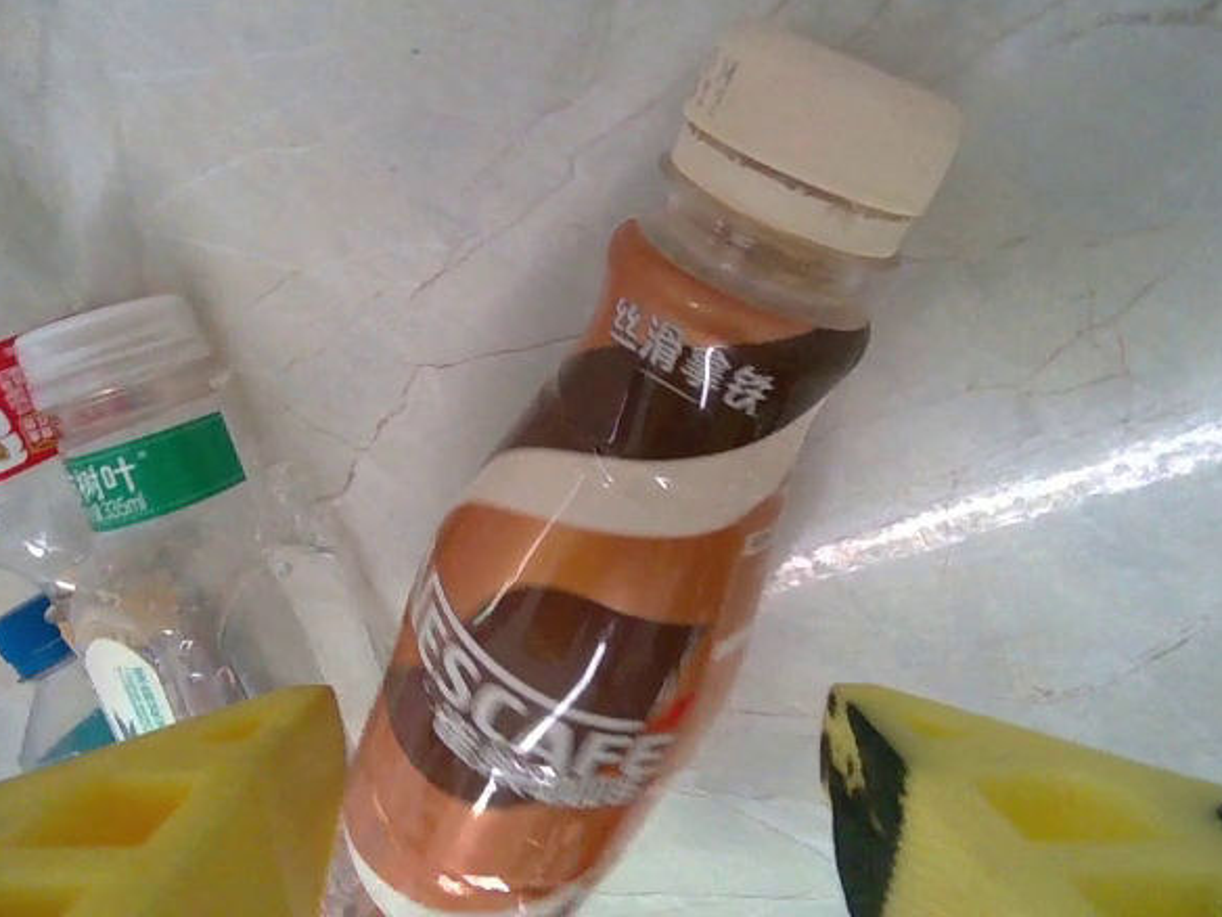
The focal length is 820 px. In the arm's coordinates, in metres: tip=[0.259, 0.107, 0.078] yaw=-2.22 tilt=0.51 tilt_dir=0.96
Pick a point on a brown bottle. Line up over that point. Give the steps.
Brown bottle: at (597, 543)
Spot straight below the gripper: (639, 643)
Error right in the picture ≈ -0.007 m
Error up in the picture ≈ 0.011 m
Picture right, in the arm's axes = (cos(yaw), sin(yaw)) = (cos(-2.22), sin(-2.22)) = (-0.605, -0.797)
Picture up, in the arm's axes = (-sin(yaw), cos(yaw)) = (0.797, -0.605)
Move = error right · picture right + error up · picture up = -0.007 · (-0.605, -0.797) + 0.011 · (0.797, -0.605) = (0.013, -0.001) m
New position = tip + move = (0.259, 0.107) + (0.013, -0.001) = (0.272, 0.106) m
Length of the move = √(0.013² + (-0.001)²) = 0.013 m
Lined up before the move (within 0.02 m)? 0.013 < 0.02, so yes
